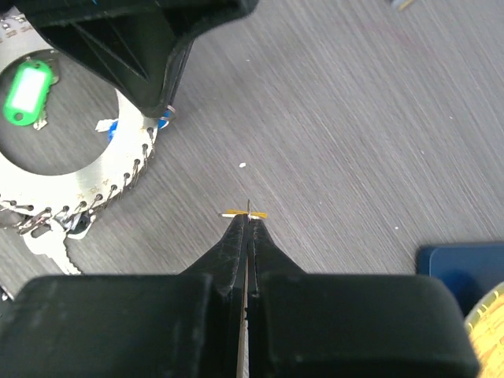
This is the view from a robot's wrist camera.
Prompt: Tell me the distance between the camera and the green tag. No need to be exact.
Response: 212 mm

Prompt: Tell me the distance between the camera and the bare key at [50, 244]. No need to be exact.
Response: 214 mm

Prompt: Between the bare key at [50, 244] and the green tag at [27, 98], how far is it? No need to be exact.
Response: 103 mm

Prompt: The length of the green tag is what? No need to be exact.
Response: 48 mm

